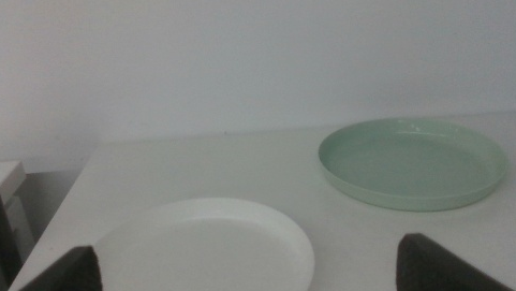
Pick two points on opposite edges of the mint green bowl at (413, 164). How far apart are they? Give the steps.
Physical size ~ 18.5 cm
Edges: (321, 164), (506, 164)
Size in the image = 506 - 321 = 185 px
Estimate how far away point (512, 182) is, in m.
0.482
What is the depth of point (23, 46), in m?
0.605
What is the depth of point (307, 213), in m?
0.469
